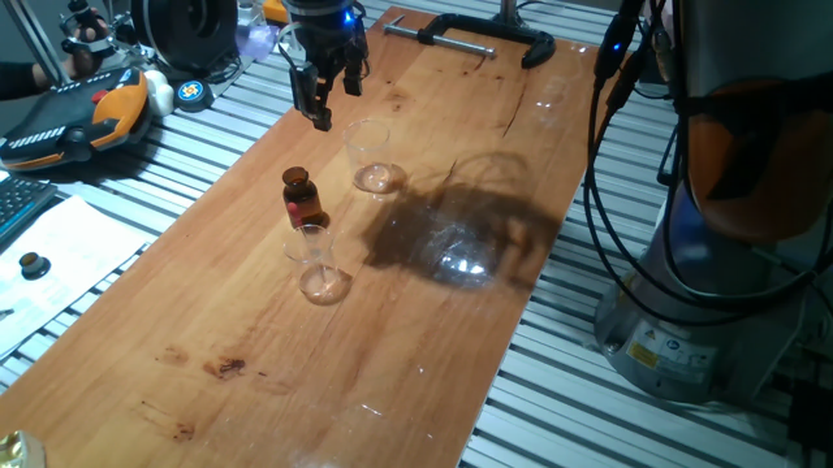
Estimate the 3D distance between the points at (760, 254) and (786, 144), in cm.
9.7
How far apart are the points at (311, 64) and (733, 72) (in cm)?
46.8
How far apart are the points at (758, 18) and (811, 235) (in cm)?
17.6
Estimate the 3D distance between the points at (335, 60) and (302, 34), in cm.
5.2
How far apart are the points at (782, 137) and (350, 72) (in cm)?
54.9
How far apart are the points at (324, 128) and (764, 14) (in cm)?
52.3
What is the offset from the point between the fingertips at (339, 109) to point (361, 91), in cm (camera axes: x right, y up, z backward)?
2.9, 2.9, -1.7
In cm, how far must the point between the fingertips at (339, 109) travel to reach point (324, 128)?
4.9
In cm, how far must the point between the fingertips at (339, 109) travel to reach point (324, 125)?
5.0
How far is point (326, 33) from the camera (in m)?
0.70
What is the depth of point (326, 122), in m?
0.79
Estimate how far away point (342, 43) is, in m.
0.72
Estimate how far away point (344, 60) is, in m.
0.78
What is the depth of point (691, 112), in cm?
49.7
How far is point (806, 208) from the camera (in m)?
0.46
